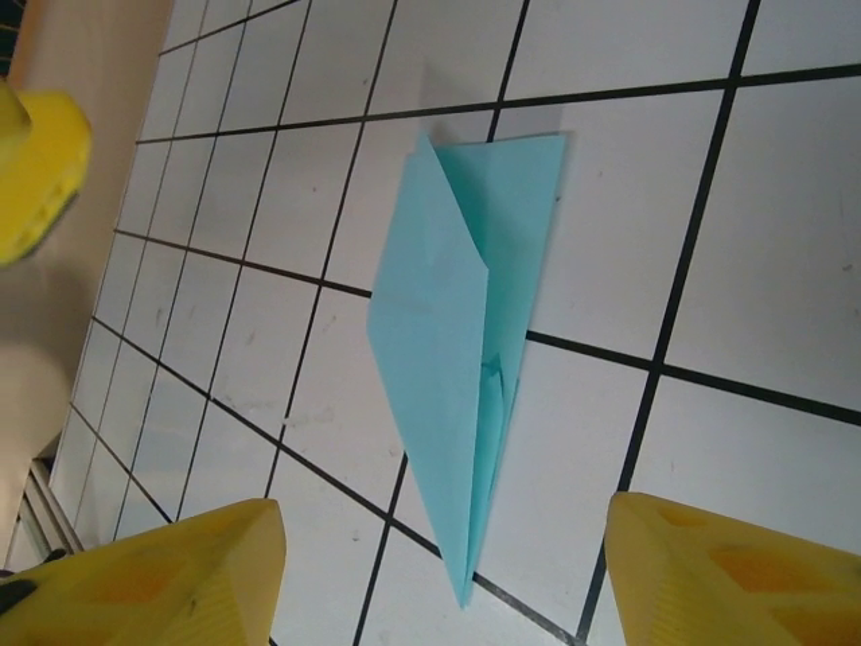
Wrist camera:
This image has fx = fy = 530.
- How far apart are the fingertips and the whole paper plane near x=458, y=365? A rough figure will do.
- 6in
